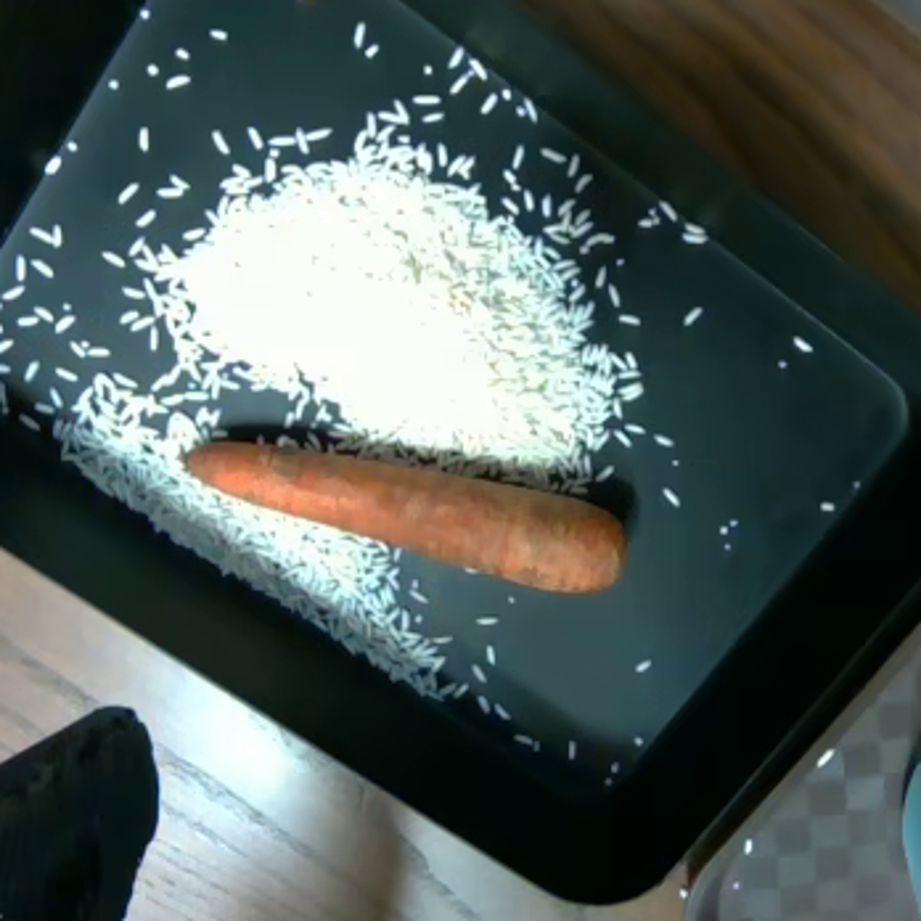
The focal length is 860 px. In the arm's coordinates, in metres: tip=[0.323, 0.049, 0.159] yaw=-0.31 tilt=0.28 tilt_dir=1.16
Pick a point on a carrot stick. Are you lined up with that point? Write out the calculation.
Carrot stick: pixel (535, 538)
Going straight down, the gripper lands at: (515, 460)
Error right in the picture ~ 0.006 m
Error up in the picture ~ -0.018 m
Picture right, in the arm's axes = (cos(yaw), sin(yaw)) = (cos(-0.31), sin(-0.31)) = (0.952, -0.305)
Picture up, in the arm's axes = (-sin(yaw), cos(yaw)) = (0.305, 0.952)
Move = error right * picture right + error up * picture up = 0.006 * (0.952, -0.305) + (-0.018) * (0.305, 0.952) = (0.000, -0.019) m
New position = tip + move = (0.323, 0.049) + (0.000, -0.019) = (0.323, 0.030) m
Distance to move = sqrt(0.000**2 + (-0.019)**2) = 0.019 m
Lined up (within 0.02 m)? 0.019 < 0.02, so yes
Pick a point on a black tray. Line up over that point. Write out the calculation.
Black tray: pixel (858, 427)
Going straight down, the gripper lands at: (515, 460)
Error right in the picture ~ 0.103 m
Error up in the picture ~ 0.011 m
Picture right, in the arm's axes = (cos(yaw), sin(yaw)) = (cos(-0.31), sin(-0.31)) = (0.952, -0.305)
Picture up, in the arm's axes = (-sin(yaw), cos(yaw)) = (0.305, 0.952)
Move = error right * picture right + error up * picture up = 0.103 * (0.952, -0.305) + 0.011 * (0.305, 0.952) = (0.101, -0.021) m
New position = tip + move = (0.323, 0.049) + (0.101, -0.021) = (0.424, 0.028) m
Distance to move = sqrt(0.101**2 + (-0.021)**2) = 0.103 m
Lined up before moving (within 0.02 m)? 0.103 >= 0.02, so no
